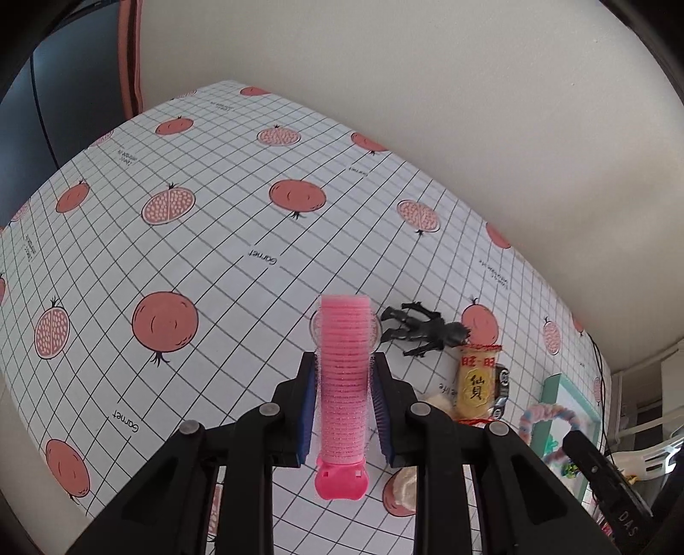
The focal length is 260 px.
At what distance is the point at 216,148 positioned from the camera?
0.320 meters

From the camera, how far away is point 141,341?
190 millimetres

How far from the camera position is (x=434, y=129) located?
1.325 ft

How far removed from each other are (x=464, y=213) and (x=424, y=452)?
43.6 cm

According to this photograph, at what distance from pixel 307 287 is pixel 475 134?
410 mm

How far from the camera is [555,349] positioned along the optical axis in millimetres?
343

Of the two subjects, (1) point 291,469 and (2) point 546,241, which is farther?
(2) point 546,241

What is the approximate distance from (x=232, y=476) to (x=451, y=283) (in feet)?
1.082

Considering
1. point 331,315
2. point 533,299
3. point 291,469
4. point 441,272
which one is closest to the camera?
point 331,315

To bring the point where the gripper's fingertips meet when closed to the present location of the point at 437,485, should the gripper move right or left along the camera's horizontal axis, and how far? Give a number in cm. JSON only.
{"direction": "right", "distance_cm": 2.4}

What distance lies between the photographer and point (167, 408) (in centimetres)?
17.5

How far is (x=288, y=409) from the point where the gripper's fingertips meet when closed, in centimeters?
5.2

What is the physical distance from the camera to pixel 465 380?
0.243 m

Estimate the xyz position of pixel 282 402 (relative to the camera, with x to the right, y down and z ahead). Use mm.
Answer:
(-20, 38, 85)

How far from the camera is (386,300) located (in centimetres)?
28.4

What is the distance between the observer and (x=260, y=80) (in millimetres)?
478

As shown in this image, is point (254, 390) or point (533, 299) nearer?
point (254, 390)

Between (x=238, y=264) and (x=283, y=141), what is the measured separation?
24.1 centimetres

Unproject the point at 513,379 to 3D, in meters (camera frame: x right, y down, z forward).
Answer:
(0.236, 0.117, 0.289)

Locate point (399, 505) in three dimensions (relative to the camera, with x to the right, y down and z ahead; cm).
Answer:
(5.7, 20.5, 18.8)

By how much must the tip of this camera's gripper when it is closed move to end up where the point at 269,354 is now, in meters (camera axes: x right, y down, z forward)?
(-0.063, 0.020, 0.094)

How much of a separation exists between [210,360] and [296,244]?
152mm

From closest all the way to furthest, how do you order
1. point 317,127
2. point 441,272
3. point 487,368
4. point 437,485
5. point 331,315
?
point 437,485
point 331,315
point 487,368
point 441,272
point 317,127

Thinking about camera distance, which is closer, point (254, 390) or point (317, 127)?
point (254, 390)

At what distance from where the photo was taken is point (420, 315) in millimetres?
288

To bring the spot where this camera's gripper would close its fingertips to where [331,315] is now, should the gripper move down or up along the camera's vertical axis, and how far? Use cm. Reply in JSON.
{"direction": "up", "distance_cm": 2.6}

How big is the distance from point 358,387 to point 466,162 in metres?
0.483
